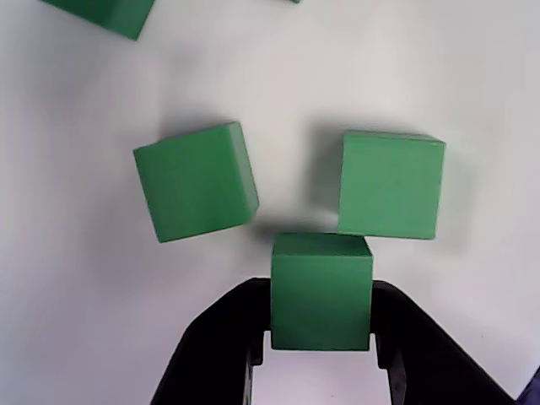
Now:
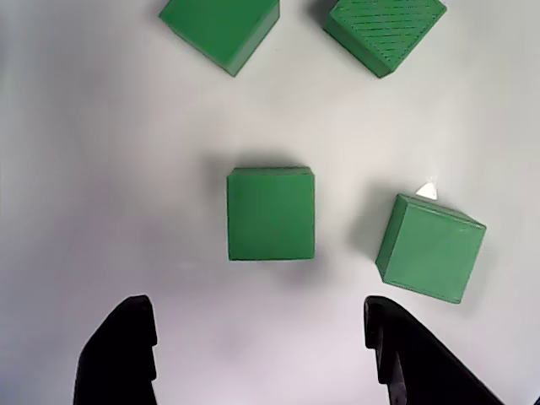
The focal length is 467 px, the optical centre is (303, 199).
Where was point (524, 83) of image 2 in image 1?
out of view
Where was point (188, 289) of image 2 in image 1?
[141, 285]
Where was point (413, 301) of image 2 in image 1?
[399, 253]
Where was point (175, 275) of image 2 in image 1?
[124, 272]
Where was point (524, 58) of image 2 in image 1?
out of view
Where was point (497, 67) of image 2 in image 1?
out of view
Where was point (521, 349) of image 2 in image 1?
out of view
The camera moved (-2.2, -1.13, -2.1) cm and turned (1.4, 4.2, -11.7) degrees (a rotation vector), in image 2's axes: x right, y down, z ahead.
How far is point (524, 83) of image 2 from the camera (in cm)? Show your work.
In image 1: out of view, so can't triangulate
Estimated depth ≈ 13.6 cm
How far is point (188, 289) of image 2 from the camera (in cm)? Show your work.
In image 1: (141, 285)
Lens distortion: too large to triangulate
Estimated depth ≈ 13.4 cm
